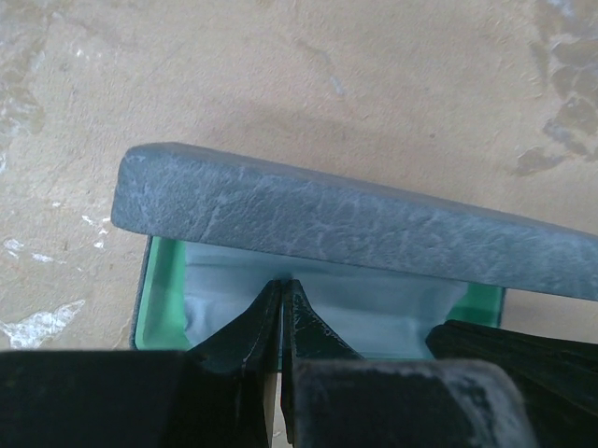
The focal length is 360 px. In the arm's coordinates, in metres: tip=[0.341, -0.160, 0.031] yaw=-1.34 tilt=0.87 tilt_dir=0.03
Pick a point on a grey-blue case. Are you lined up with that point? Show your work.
Grey-blue case: at (355, 219)
Where the gripper would land if it went straight down: (277, 283)
Error right in the picture ≈ 0.003 m
Error up in the picture ≈ 0.025 m
Picture right, in the arm's axes = (cos(yaw), sin(yaw)) = (cos(-1.34), sin(-1.34)) = (0.229, -0.973)
Picture up, in the arm's axes = (-sin(yaw), cos(yaw)) = (0.973, 0.229)
Move = error right * picture right + error up * picture up = 0.003 * (0.229, -0.973) + 0.025 * (0.973, 0.229) = (0.025, 0.003) m
Target = tip + move = (0.341, -0.160) + (0.025, 0.003) = (0.366, -0.157) m
Distance to move = sqrt(0.025^2 + 0.003^2) = 0.025 m
Lined up (within 0.02 m)? 0.025 >= 0.02, so no
